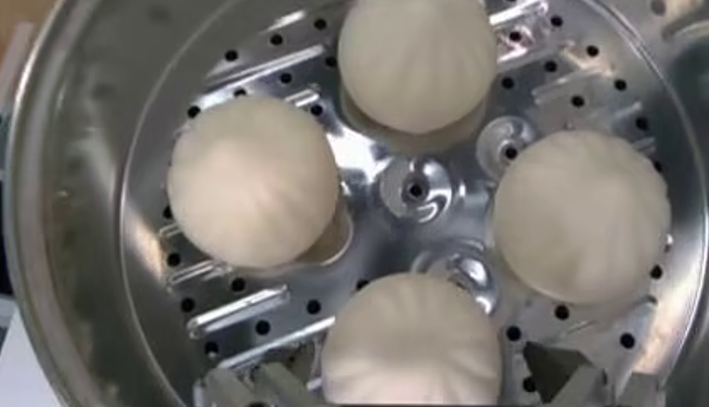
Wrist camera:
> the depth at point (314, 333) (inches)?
9.9 in.
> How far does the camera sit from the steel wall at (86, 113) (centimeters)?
24.1 cm.
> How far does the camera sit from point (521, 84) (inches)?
11.0 in.
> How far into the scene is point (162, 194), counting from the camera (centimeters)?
27.4 cm.
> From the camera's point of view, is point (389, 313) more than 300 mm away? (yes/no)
No.
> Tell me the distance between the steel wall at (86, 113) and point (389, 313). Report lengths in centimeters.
15.2 cm.
